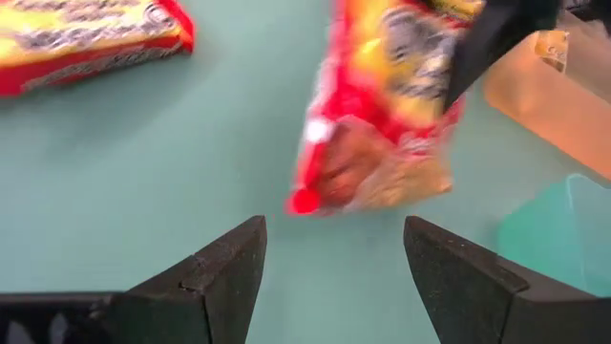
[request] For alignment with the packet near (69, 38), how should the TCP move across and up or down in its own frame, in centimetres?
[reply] 14.1 left, then 6.8 up
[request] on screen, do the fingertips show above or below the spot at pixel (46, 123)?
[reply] below
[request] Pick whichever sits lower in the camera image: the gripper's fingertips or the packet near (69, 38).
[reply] the gripper's fingertips
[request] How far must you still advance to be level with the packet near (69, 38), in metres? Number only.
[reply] 0.086
